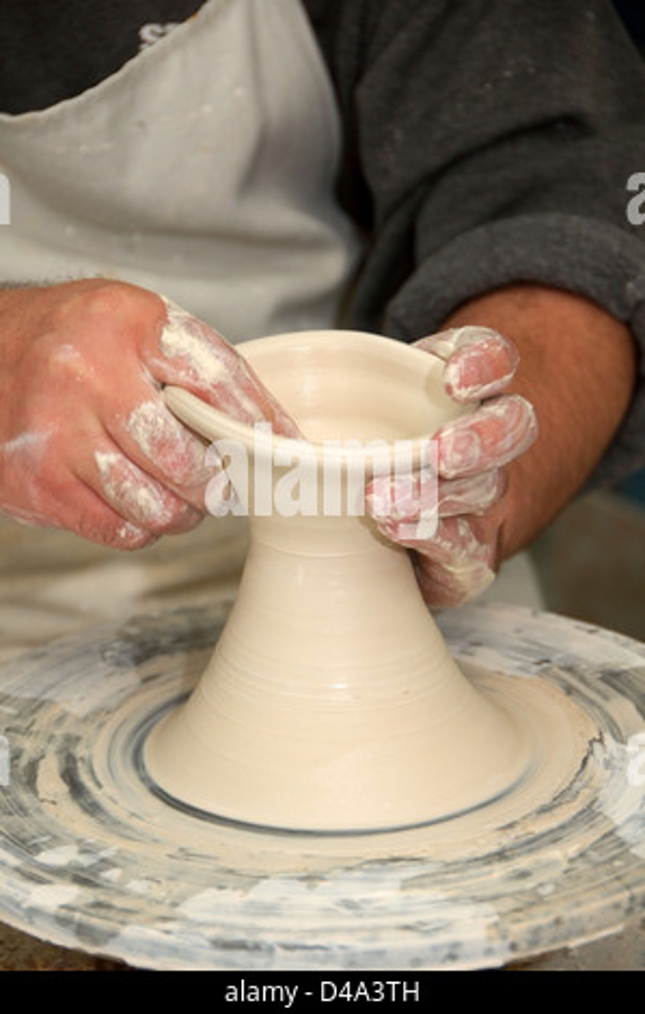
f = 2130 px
Q: what length is the clay pot
A: Roughly 6.7 inches.
